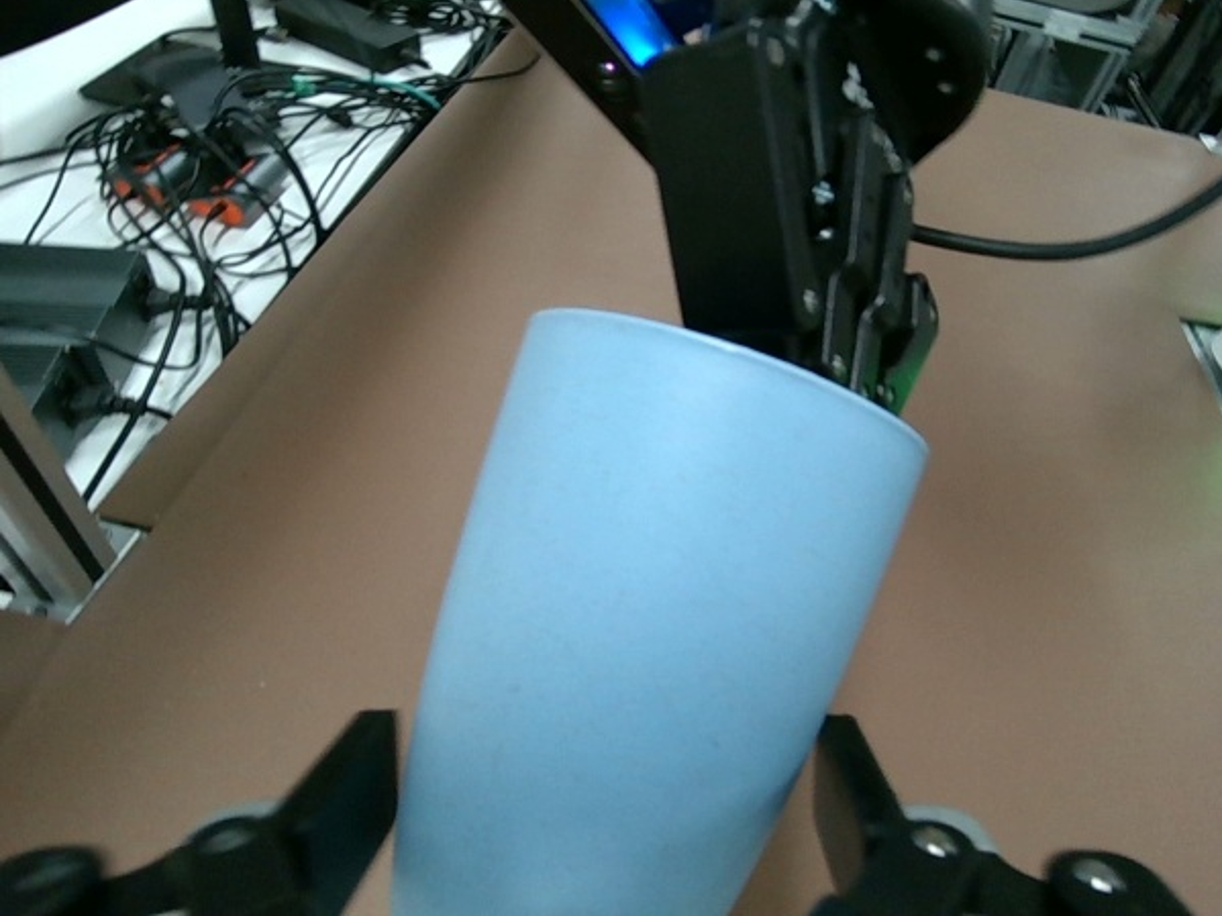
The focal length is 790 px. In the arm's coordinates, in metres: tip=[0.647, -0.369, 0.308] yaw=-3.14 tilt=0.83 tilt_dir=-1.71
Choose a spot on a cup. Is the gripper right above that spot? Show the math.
Cup: at (653, 631)
Spot straight below the gripper: (609, 734)
Gap right in the picture ≈ 0.003 m
Gap up in the picture ≈ -0.002 m
Picture right, in the arm's axes = (cos(yaw), sin(yaw)) = (cos(-3.14), sin(-3.14)) = (-1.000, -0.002)
Picture up, in the arm's axes = (-sin(yaw), cos(yaw)) = (0.002, -1.000)
Move = gap right × picture right + gap up × picture up = 0.003 × (-1.000, -0.002) + (-0.002) × (0.002, -1.000) = (-0.003, 0.002) m
New position = tip + move = (0.647, -0.369) + (-0.003, 0.002) = (0.644, -0.367) m
Distance to move = √((-0.003)² + 0.002²) = 0.004 m
Lined up (within 0.02 m)? 0.004 < 0.02, so yes
